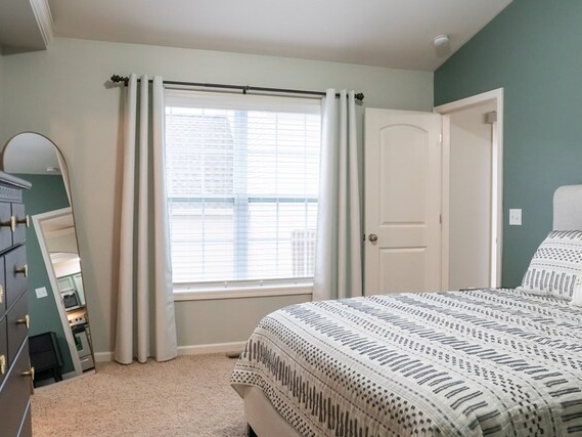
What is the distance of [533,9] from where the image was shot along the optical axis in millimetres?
3254

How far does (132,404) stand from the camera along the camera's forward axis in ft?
8.93

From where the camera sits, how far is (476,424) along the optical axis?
1.14 meters

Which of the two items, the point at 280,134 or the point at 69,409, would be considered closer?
the point at 69,409

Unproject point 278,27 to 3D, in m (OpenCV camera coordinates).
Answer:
(-0.09, -1.39, 3.47)

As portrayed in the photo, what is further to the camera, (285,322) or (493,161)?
(493,161)

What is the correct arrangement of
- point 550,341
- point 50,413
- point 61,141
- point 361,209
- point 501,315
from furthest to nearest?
point 361,209 > point 61,141 > point 50,413 > point 501,315 > point 550,341

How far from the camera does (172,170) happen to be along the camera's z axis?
142 inches

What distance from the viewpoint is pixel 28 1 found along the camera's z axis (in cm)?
259

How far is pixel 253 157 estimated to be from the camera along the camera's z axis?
3785 mm

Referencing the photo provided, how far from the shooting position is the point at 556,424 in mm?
1236

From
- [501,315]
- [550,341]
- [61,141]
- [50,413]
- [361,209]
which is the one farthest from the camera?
[361,209]

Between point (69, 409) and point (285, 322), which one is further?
point (69, 409)

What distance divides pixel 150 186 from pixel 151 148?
28 cm

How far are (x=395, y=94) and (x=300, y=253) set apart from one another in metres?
1.61

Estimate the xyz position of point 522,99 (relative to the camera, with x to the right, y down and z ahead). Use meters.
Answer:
(1.61, -0.82, 3.37)

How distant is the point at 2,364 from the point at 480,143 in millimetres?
4217

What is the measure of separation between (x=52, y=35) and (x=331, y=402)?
3.14 metres

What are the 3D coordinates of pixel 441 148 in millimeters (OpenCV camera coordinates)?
(1292, -598, 4147)

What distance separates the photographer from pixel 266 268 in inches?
152

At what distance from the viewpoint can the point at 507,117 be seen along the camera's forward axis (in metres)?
3.48

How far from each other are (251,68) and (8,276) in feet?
9.18

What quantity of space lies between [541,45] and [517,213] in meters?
1.13
